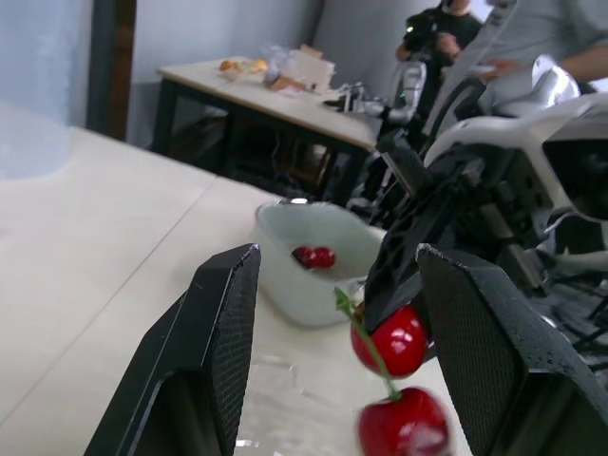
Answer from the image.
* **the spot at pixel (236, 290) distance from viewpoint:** 3 inches.
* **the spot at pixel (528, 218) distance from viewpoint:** 6 inches.
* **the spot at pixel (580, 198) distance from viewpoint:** 6 inches.
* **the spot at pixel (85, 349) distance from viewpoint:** 11 inches.
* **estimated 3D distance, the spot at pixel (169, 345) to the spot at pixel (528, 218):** 6 inches.
